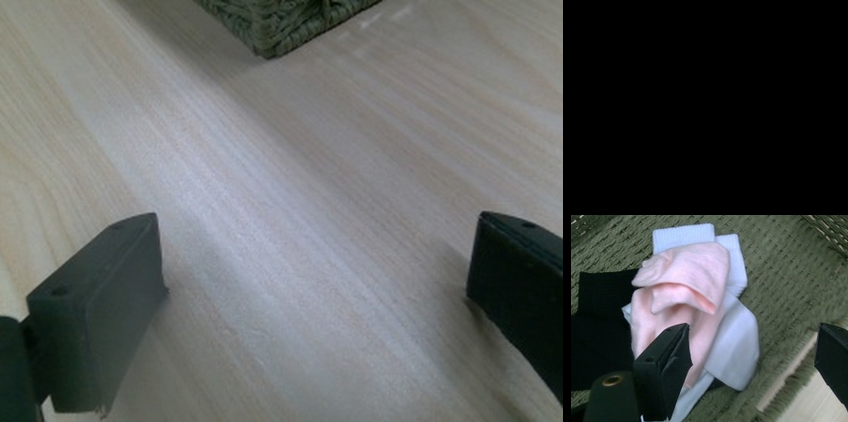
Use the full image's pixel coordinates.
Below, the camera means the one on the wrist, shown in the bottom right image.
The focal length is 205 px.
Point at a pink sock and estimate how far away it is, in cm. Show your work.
Location: (686, 281)
Edges: (632, 304), (721, 317)
Apparent size = sqrt((721 - 632)^2 + (317 - 304)^2) = 90 px
Physical size ≈ 8.3 cm
Depth = focal length * physical size / apparent size = 205 * 8.3 / 90 = 18.9 cm
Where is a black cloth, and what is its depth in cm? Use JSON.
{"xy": [576, 338], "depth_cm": 19.1}
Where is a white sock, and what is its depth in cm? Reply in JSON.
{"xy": [736, 342], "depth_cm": 21.8}
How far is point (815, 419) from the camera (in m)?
0.24
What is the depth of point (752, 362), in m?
0.21
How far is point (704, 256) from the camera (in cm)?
19.6
